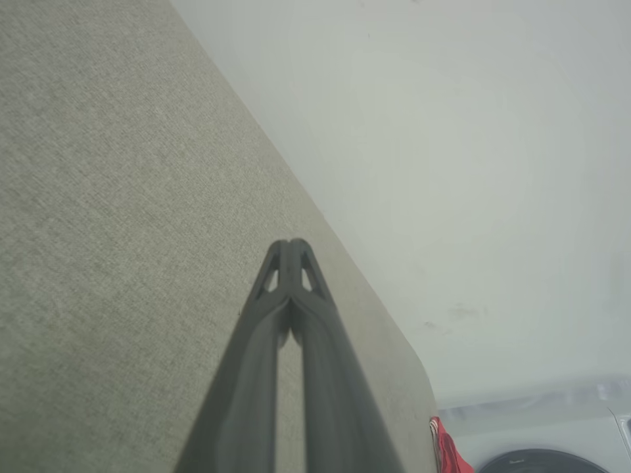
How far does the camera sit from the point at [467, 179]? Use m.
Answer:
0.634 m.
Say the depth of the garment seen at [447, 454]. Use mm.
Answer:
530 mm.
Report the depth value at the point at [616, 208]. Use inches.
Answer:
25.6 in.
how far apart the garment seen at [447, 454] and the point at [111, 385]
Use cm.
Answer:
57.0 cm.
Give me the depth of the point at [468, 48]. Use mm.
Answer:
495 mm.
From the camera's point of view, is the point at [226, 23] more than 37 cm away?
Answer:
Yes.
